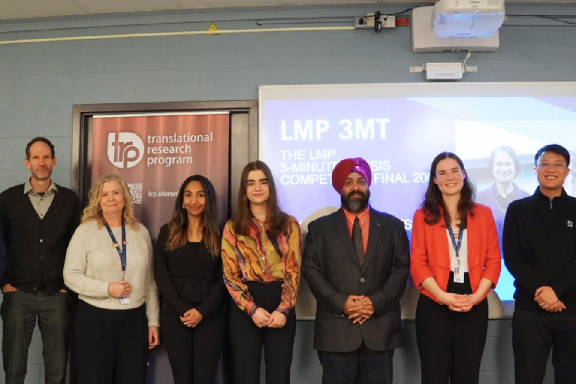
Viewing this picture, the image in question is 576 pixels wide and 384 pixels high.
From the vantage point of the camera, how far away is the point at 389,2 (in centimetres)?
354

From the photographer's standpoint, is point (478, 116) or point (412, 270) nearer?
point (412, 270)

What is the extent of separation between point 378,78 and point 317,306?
1697 millimetres

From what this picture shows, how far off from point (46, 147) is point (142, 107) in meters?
0.71

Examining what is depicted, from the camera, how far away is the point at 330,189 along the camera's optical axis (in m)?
3.37

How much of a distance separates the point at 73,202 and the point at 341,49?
2139 mm

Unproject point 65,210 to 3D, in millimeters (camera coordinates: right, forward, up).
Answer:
(-1447, 3239, -126)

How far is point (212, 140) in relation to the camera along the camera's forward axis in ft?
11.6

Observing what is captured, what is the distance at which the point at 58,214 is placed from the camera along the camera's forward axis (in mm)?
3208

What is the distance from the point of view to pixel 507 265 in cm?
287

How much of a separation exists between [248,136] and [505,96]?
6.03ft

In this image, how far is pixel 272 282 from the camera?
2.83m

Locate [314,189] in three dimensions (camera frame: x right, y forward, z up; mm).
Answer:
(187, 3377, 16)

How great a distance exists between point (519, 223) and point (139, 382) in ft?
8.21

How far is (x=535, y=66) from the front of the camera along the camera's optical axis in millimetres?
3442

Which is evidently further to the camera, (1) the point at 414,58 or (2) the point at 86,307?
(1) the point at 414,58

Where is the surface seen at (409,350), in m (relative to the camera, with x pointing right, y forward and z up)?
(0.83, 3.24, -1.08)

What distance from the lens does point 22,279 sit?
3115 millimetres

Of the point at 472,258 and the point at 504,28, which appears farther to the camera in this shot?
the point at 504,28

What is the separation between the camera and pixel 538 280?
2768 mm

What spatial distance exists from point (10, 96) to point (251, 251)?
7.79 ft
